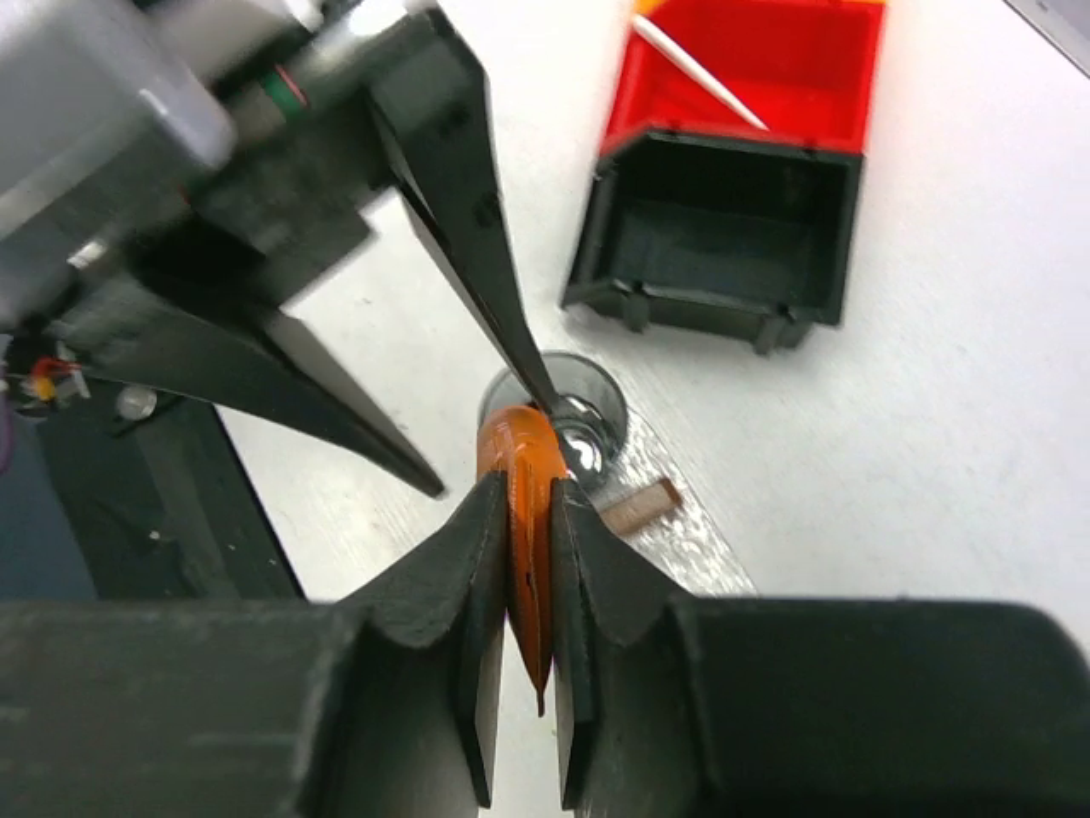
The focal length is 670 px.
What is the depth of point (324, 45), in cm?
12.6
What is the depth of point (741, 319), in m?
0.44
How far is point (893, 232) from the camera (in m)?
0.49
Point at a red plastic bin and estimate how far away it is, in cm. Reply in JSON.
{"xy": [792, 58], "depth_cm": 49.9}
